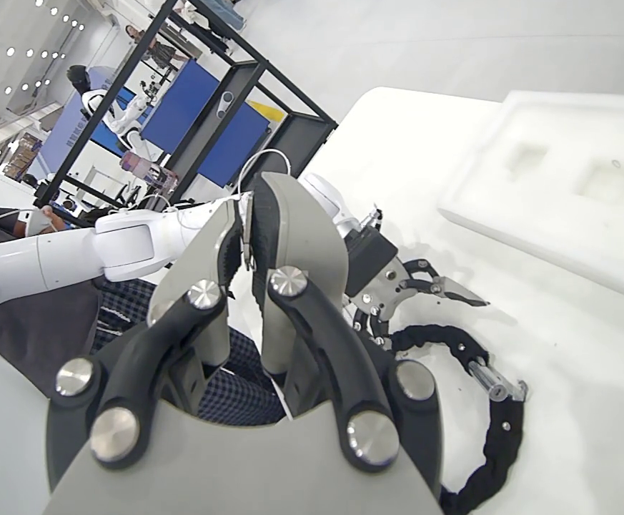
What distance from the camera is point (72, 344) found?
0.72 m

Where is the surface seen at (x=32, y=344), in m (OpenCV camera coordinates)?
(-0.591, 0.193, 0.662)

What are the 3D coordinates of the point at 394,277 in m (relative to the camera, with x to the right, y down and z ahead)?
(0.090, 0.023, 0.417)

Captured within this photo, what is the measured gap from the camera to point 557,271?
1.378 ft

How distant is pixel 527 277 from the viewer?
439mm

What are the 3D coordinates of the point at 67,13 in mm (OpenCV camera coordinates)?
(-4109, -4056, 4528)

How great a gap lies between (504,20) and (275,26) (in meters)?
2.98

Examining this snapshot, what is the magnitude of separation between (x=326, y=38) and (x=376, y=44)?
0.73 metres

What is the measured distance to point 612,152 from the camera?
0.39 metres

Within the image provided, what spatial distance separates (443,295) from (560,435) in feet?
0.54

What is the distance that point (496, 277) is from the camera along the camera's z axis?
1.517ft

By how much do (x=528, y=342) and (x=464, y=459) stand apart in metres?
0.14

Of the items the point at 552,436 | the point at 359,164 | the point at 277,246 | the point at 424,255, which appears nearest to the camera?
the point at 277,246

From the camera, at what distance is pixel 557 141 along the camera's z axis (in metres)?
0.43

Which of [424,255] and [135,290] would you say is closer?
[424,255]

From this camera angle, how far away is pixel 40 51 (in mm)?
4513

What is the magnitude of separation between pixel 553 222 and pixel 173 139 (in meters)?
1.81

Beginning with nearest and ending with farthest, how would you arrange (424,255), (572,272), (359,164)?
(572,272)
(424,255)
(359,164)

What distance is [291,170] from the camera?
1.37 m

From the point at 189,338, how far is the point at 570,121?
519mm

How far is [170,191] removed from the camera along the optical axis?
3.534 ft

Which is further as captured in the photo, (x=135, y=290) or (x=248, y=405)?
(x=248, y=405)

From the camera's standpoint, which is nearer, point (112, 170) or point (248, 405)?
point (248, 405)
